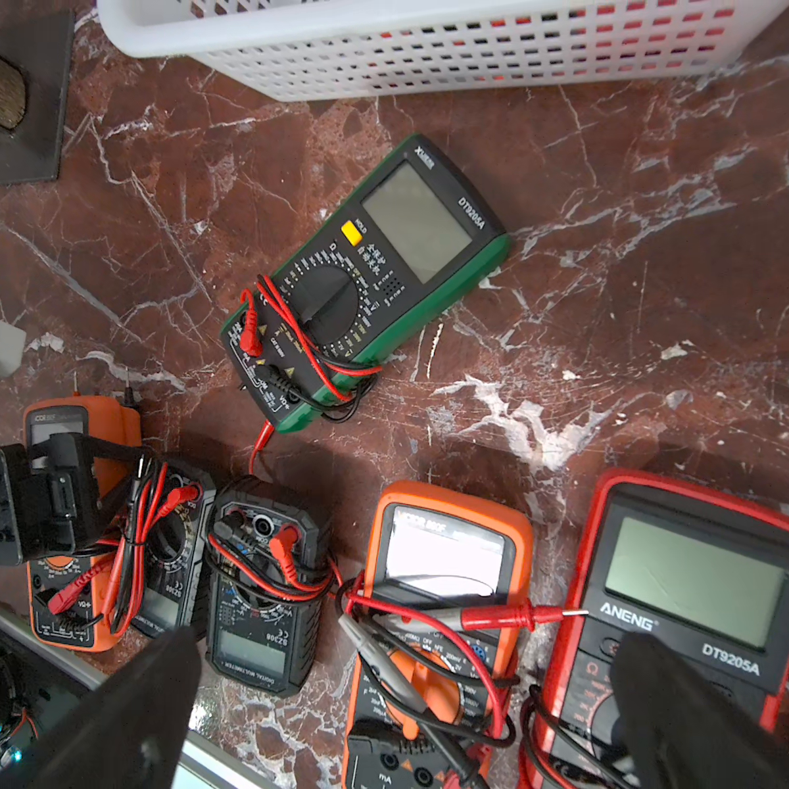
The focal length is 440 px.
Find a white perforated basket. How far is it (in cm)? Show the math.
Pixel: (440, 42)
Edges: (121, 50), (741, 50)
Span in pixels = 741 - 121 = 620 px
Physical span ≈ 29.4 cm
Distance from the camera = focal length × physical span / span in pixels = 440 × 29.4 / 620 = 20.9 cm
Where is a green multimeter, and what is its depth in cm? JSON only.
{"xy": [405, 248], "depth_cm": 24.9}
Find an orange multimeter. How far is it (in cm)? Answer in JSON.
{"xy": [453, 546], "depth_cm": 22.0}
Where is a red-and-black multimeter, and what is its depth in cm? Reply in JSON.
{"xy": [694, 568], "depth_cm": 19.3}
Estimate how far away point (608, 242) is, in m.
0.240
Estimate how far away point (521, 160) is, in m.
0.258
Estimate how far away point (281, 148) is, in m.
0.317
